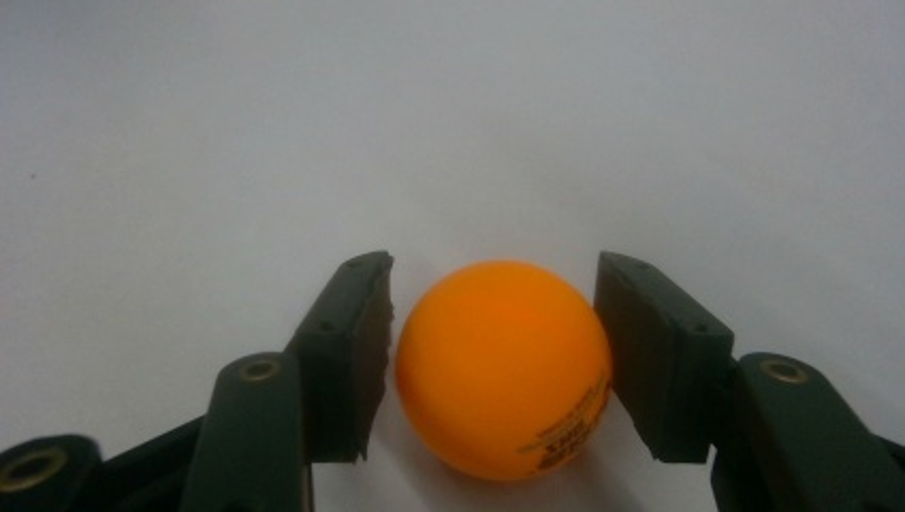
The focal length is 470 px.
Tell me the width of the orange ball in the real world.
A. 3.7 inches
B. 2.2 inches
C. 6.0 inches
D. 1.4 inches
D.
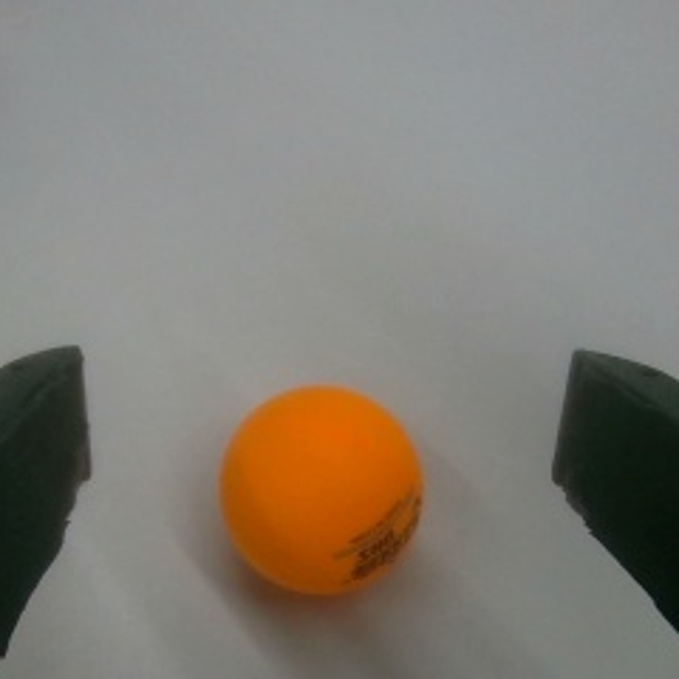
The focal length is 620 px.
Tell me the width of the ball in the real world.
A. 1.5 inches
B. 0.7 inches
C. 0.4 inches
A.
